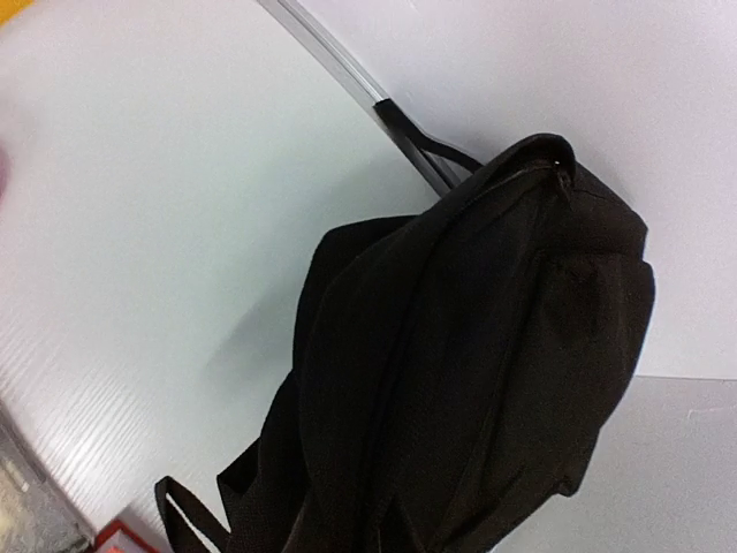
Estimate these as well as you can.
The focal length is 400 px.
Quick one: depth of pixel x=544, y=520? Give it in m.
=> 0.399 meters
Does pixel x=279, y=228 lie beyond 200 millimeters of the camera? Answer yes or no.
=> yes
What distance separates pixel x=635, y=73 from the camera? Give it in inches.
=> 8.8 inches
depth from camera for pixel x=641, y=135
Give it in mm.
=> 256 millimeters
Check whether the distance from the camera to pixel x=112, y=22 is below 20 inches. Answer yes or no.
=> yes
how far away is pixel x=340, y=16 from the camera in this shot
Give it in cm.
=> 35.7 centimeters
